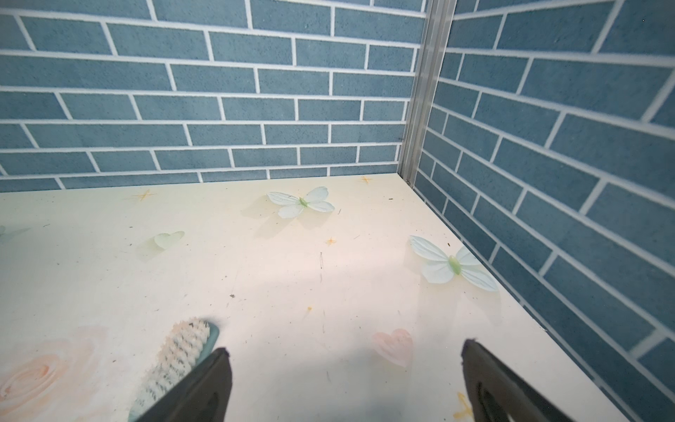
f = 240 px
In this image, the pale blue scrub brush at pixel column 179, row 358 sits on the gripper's left.
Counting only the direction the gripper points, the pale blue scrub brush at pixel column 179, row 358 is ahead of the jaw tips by six centimetres.
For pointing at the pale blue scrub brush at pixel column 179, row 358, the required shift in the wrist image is down.
